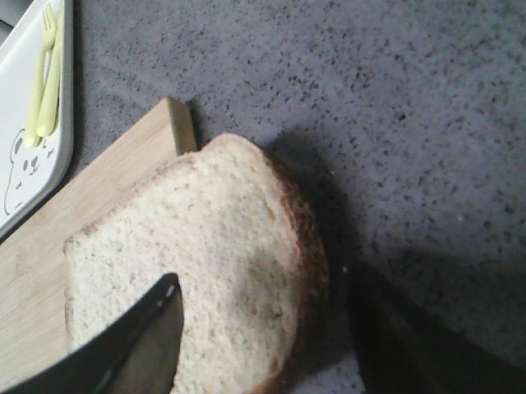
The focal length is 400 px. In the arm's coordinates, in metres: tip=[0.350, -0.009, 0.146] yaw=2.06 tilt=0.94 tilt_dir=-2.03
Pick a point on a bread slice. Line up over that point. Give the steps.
Bread slice: pixel (222, 217)
Going straight down, the gripper lands at: (295, 301)
Gap right in the image ≈ -0.030 m
Gap up in the image ≈ 0.032 m
Image right, in the arm's axes = (cos(yaw), sin(yaw)) = (cos(2.06), sin(2.06)) = (-0.470, 0.883)
Image up, in the arm's axes = (-sin(yaw), cos(yaw)) = (-0.883, -0.470)
Move = gap right × image right + gap up × image up = -0.030 × (-0.470, 0.883) + 0.032 × (-0.883, -0.470) = (-0.014, -0.042) m
Target = tip + move = (0.350, -0.009) + (-0.014, -0.042) = (0.336, -0.051) m
Length of the move = √((-0.014)² + (-0.042)²) = 0.044 m
Lined up before moving (within 0.02 m)? 0.044 ≥ 0.02, so no
